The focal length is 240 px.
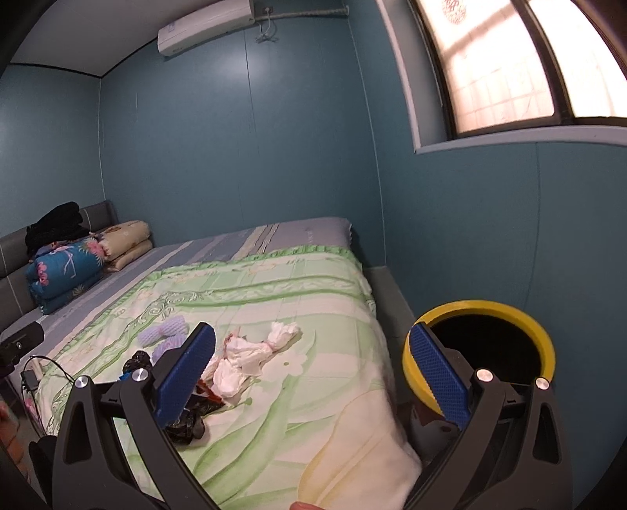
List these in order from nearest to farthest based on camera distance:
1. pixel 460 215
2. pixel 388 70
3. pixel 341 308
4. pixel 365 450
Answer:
1. pixel 365 450
2. pixel 341 308
3. pixel 460 215
4. pixel 388 70

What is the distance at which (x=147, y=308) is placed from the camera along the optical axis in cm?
68.9

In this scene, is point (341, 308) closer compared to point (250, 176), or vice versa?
point (341, 308)

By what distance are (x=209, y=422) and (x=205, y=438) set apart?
0.034m

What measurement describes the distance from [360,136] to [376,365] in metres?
1.628

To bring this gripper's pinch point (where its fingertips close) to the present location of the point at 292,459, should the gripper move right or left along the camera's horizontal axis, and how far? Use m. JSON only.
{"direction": "left", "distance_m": 0.025}

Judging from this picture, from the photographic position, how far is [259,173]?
68.34 inches

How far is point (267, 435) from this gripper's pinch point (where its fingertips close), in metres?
0.240

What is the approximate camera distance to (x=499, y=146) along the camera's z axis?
364mm

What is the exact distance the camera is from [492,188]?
0.434 meters

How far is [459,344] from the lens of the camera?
408 mm

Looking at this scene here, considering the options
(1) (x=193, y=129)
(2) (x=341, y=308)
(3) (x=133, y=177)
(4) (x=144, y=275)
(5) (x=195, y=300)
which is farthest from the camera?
(3) (x=133, y=177)

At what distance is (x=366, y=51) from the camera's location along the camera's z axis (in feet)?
3.730

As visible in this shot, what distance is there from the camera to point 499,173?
393 millimetres

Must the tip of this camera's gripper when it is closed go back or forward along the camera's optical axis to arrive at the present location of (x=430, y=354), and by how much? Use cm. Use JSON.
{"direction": "back", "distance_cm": 4.0}

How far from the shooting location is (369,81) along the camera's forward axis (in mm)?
1302

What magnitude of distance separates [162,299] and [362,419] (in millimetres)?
774

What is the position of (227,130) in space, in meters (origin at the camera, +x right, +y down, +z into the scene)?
(-0.673, -0.979, 1.627)

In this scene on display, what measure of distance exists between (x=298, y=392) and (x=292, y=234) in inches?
45.94

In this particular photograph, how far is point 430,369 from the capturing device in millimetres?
87

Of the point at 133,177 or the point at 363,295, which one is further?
the point at 133,177

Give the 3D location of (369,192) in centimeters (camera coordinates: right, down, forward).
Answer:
(42.5, -46.6, 172.8)

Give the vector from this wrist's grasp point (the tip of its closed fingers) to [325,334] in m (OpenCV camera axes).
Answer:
(0.023, 0.113, 0.308)

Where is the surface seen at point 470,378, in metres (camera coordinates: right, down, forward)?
(0.057, 0.044, 0.065)

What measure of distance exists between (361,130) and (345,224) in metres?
0.724

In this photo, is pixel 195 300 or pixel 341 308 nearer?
pixel 341 308

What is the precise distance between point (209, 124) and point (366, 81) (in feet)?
4.122
